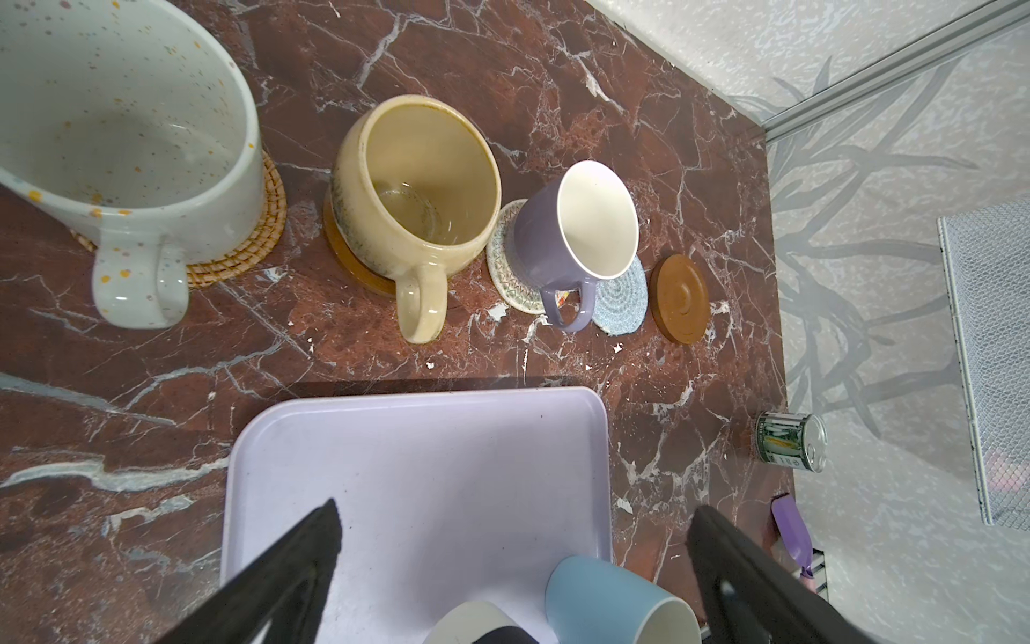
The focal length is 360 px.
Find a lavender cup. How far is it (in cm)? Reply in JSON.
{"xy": [556, 235], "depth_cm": 26.5}
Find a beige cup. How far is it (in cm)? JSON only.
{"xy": [416, 180], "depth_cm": 27.5}
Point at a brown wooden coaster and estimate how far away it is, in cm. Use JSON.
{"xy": [681, 309], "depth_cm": 46.7}
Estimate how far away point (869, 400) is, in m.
0.58
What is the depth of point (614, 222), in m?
0.32
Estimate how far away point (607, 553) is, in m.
0.35
